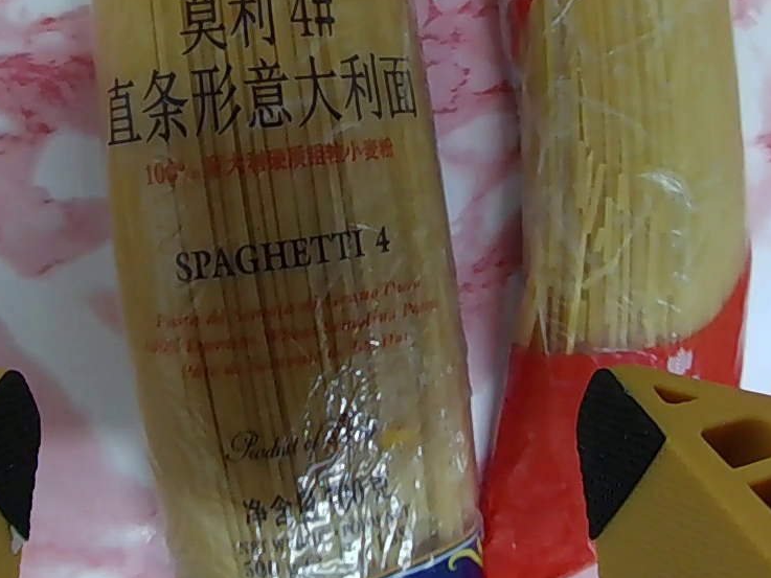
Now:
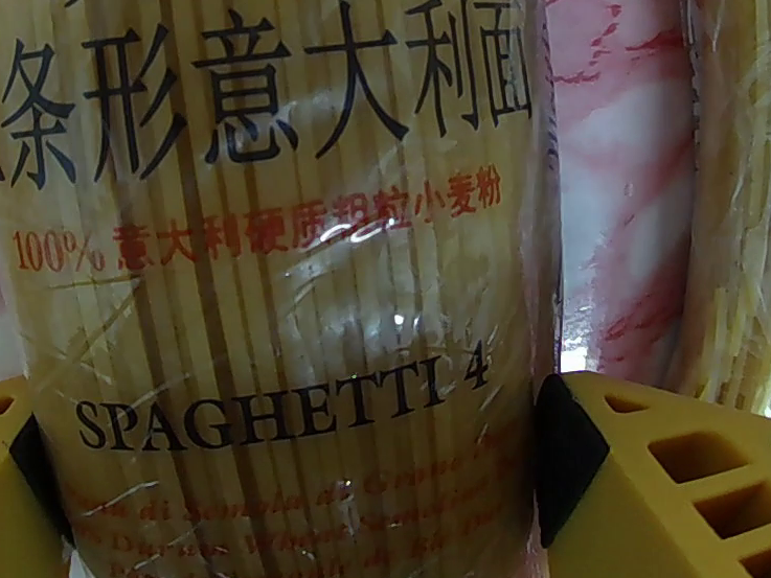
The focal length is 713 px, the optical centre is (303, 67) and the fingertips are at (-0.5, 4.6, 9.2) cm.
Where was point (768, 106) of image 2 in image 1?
[555, 115]
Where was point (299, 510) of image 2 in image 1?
[291, 314]
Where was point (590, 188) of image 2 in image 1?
[454, 175]
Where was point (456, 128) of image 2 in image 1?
[368, 117]
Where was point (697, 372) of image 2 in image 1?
[530, 282]
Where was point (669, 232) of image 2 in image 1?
[508, 206]
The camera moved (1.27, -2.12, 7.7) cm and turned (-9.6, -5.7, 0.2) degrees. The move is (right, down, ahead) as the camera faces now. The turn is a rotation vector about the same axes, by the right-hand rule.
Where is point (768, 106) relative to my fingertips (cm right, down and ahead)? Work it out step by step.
Match in image 1: (555, 115)
Lens distortion: too large to triangulate
Estimated depth ≈ 8.4 cm
Right of the camera ≈ 6.6 cm
Down from the camera ≈ 0.6 cm
Offset = (right, down, depth) - fingertips = (6.6, 0.6, 8.4) - (-0.5, 4.6, 9.2) = (7.1, -4.0, -0.8) cm
Is that point where the fingertips would close? no
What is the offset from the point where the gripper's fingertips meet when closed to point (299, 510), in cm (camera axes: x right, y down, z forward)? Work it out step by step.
Match in image 1: (291, 314)
Lens distortion: too large to triangulate
Estimated depth ≈ 6.5 cm
Right of the camera ≈ 0.0 cm
Down from the camera ≈ 4.8 cm
Offset = (right, down, depth) - fingertips = (0.0, 4.8, 6.5) - (-0.5, 4.6, 9.2) = (0.5, 0.2, -2.7) cm
Is that point where the fingertips would close? maybe
